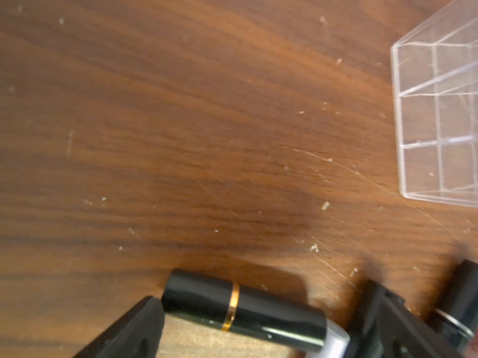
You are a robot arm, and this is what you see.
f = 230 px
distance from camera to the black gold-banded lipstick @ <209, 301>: 4 inches
